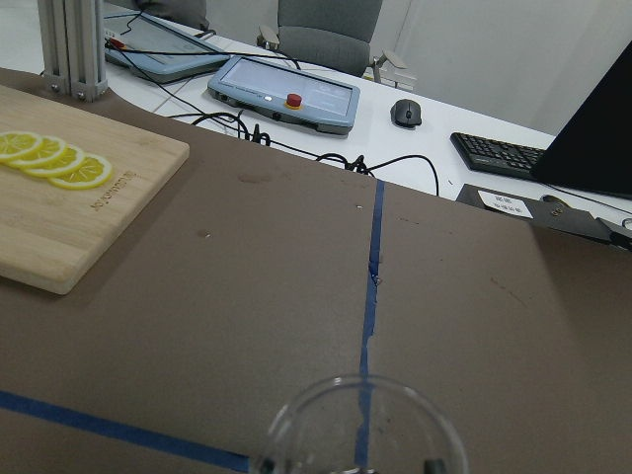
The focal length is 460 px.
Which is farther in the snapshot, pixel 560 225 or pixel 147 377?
pixel 560 225

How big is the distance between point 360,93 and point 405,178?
0.38 metres

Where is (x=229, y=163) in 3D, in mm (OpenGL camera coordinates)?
(-104, 86, -542)

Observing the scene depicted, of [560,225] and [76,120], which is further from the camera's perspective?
[560,225]

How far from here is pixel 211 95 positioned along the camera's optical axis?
896 mm

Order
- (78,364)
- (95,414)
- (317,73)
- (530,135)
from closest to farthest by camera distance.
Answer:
(95,414) → (78,364) → (317,73) → (530,135)

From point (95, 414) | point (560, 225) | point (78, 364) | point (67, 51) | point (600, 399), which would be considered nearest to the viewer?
point (95, 414)

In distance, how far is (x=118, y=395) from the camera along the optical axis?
0.975ft

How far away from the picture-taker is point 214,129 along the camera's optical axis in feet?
2.64

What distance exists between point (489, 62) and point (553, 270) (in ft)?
6.81

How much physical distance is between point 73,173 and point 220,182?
14.6cm

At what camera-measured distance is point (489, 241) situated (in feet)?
1.81

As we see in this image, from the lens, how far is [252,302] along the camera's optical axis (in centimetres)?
38.6

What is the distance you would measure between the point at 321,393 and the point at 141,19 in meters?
1.03

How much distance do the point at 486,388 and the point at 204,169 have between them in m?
0.36

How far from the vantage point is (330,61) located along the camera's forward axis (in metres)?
1.91

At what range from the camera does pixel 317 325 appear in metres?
0.39

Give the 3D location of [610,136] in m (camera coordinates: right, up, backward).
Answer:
(0.386, 0.130, -0.599)

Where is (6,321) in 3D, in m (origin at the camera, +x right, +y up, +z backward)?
(-0.217, -0.060, -0.317)

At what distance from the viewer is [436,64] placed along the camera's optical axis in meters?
2.34

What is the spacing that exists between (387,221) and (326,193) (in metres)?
0.08

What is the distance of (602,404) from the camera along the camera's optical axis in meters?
0.40

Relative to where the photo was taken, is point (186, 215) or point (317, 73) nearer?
point (186, 215)
